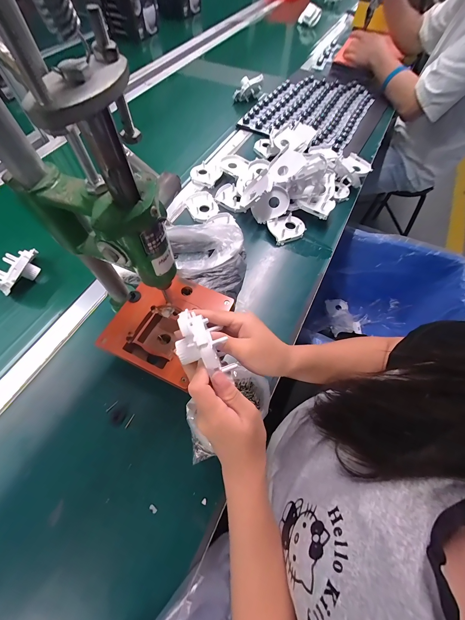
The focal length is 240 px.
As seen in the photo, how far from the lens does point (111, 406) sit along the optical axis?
1.207 feet

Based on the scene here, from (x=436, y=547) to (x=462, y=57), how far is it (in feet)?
3.21

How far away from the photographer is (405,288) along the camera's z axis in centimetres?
79.2

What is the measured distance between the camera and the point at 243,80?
2.438 ft

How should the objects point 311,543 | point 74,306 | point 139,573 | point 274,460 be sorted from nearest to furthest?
point 311,543 < point 139,573 < point 274,460 < point 74,306

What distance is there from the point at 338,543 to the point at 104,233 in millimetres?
323

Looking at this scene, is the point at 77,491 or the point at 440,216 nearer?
the point at 77,491

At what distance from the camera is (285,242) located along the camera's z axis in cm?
52.4

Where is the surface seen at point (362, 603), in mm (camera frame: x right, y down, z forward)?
(93, 211, 176)

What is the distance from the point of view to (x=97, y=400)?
1.211 feet

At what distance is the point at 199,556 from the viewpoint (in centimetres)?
29.3

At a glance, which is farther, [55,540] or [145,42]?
[145,42]

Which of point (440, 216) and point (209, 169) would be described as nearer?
point (209, 169)

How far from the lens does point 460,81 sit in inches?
24.13

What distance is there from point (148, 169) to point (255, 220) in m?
0.32

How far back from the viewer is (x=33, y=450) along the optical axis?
331 millimetres

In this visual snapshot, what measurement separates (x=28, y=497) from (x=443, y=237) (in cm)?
162.4

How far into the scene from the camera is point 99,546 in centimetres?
30.2

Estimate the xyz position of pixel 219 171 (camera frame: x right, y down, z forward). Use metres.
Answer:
(-0.033, -0.346, 0.612)

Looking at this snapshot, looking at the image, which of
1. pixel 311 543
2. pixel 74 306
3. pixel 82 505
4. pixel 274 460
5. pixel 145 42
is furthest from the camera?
pixel 145 42

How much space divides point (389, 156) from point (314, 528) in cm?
107.6

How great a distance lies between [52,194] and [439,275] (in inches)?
35.86

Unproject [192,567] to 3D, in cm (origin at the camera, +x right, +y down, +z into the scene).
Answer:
(-4.7, 30.2, 28.7)
